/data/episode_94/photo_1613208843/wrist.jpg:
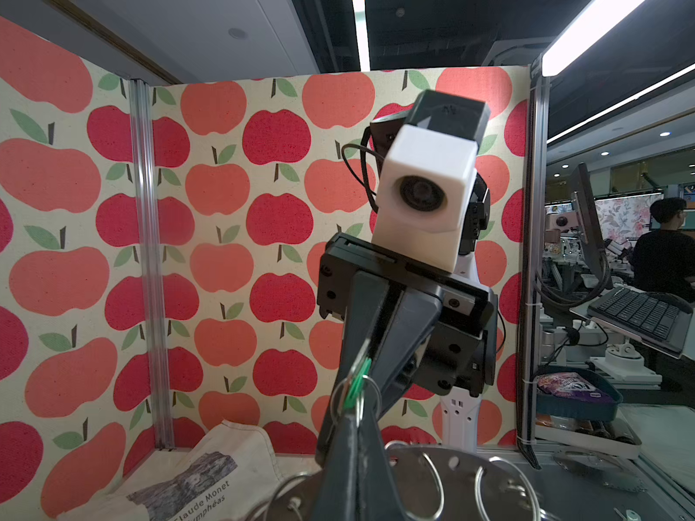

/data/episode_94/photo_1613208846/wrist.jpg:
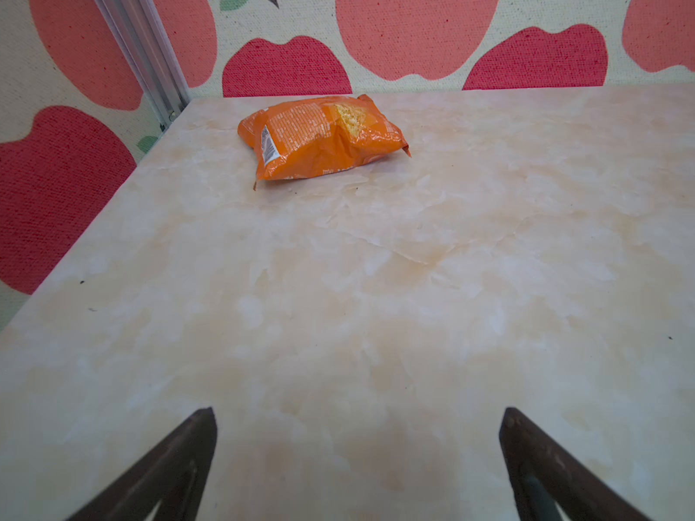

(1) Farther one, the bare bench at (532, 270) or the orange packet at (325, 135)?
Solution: The orange packet
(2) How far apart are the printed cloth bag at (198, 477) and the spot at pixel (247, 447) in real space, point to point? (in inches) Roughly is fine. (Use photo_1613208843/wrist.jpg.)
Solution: 4 in
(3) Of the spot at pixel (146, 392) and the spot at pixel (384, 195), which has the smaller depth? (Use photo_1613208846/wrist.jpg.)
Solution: The spot at pixel (146, 392)
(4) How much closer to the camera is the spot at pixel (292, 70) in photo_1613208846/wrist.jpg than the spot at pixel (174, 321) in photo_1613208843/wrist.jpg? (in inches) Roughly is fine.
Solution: 19 in
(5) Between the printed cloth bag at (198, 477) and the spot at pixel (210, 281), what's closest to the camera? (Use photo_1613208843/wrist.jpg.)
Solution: The printed cloth bag at (198, 477)
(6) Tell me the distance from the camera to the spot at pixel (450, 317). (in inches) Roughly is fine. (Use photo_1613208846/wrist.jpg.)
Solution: 7 in
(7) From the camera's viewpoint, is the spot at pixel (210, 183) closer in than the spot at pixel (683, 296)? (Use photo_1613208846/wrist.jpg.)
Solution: No
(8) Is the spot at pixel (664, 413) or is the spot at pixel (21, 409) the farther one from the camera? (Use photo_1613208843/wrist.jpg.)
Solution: The spot at pixel (664, 413)
